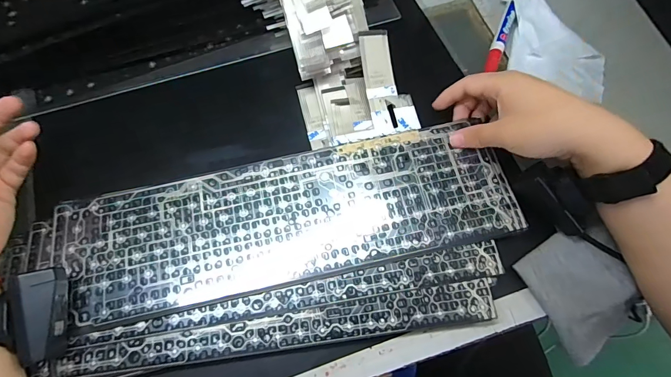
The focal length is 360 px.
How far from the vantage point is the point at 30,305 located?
0.917 feet

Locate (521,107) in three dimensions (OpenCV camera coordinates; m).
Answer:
(0.161, -0.071, 0.314)

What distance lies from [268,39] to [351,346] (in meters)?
0.367

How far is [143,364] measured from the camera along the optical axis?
30.0 cm

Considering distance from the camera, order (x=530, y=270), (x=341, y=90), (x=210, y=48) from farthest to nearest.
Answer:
(x=210, y=48) > (x=341, y=90) > (x=530, y=270)

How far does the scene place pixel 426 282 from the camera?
0.324 meters

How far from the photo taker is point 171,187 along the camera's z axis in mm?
356

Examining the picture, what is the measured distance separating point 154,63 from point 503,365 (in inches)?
26.03

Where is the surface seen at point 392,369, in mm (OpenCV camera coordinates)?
(48, 154, 307)

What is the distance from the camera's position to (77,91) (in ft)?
1.374

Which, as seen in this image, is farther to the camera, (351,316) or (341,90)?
(341,90)

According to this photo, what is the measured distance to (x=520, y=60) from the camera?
0.435 meters

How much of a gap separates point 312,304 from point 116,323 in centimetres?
16.9

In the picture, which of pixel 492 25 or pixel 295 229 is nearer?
pixel 295 229

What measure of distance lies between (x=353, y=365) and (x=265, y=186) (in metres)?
0.180

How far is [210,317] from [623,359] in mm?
522

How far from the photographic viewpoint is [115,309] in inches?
12.35

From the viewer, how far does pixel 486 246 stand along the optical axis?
33.6 centimetres

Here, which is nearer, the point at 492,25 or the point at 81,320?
the point at 81,320

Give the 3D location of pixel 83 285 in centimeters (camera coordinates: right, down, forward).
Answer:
(-22.4, 8.6, 32.1)

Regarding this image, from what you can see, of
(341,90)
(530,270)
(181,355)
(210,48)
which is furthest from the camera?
(210,48)

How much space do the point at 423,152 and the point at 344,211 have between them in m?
0.102

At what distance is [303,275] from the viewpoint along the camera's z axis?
323mm
